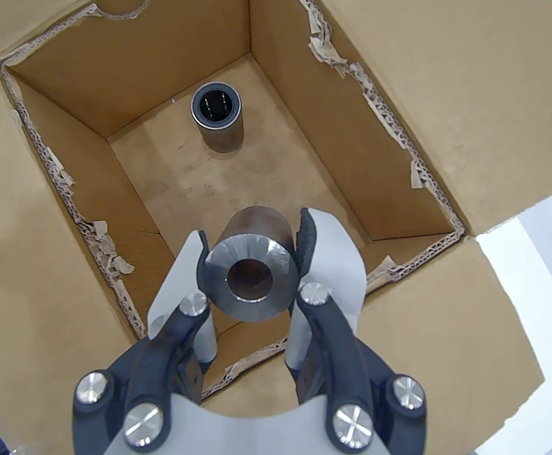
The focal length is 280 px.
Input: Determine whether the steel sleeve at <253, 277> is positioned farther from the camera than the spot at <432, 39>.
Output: no
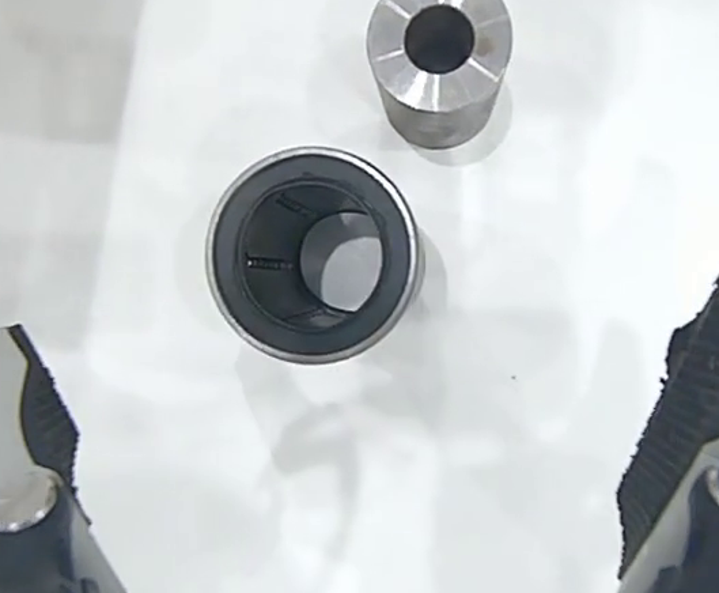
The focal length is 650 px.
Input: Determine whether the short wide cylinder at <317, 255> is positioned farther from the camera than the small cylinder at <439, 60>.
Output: yes
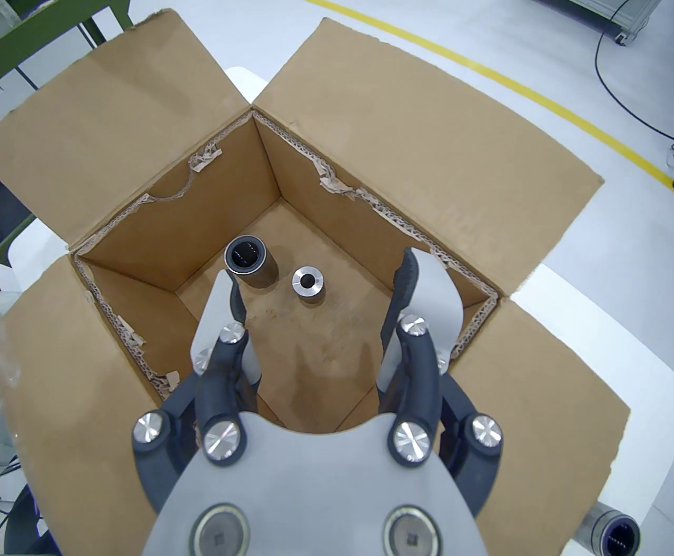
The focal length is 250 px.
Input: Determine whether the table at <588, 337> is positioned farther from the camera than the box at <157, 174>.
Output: yes
